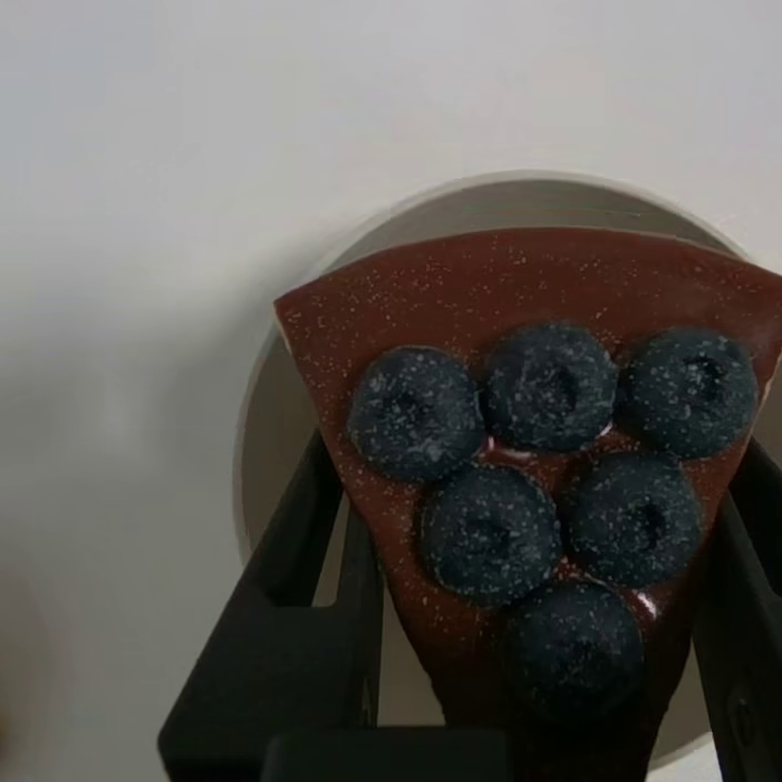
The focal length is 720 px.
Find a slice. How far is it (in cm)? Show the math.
Position in the image: (687, 314)
Opposite edges: (421, 660), (563, 229)
Span in the image = √((563 - 421)² + (660 - 229)²) = 454 px
Real span ≈ 5.4 cm
Depth = focal length · real span / span in the image = 720 · 5.4 / 454 = 8.6 cm
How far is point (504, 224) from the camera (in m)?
0.16
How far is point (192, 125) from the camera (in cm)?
22.4
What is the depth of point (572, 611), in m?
0.08
